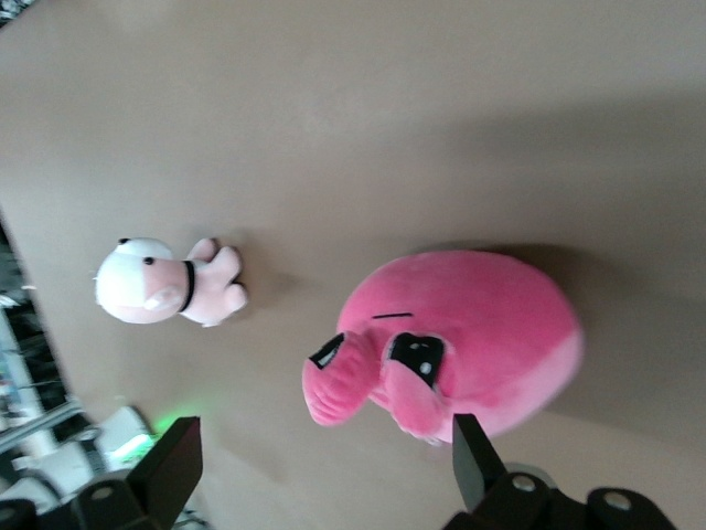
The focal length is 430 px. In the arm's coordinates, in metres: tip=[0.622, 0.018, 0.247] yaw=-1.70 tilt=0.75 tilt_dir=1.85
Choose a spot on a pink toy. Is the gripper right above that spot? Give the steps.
Pink toy: at (452, 331)
Going straight down, the gripper lands at: (543, 246)
Error right in the picture ≈ -0.009 m
Error up in the picture ≈ -0.020 m
Picture right, in the arm's axes = (cos(yaw), sin(yaw)) = (cos(-1.70), sin(-1.70)) = (-0.129, -0.992)
Picture up, in the arm's axes = (-sin(yaw), cos(yaw)) = (0.992, -0.129)
Move = error right * picture right + error up * picture up = -0.009 * (-0.129, -0.992) + (-0.020) * (0.992, -0.129) = (-0.019, 0.012) m
Target = tip + move = (0.622, 0.018) + (-0.019, 0.012) = (0.603, 0.030) m
Distance to move = sqrt((-0.019)^2 + 0.012^2) = 0.022 m
Lined up (within 0.02 m)? 0.022 >= 0.02, so no
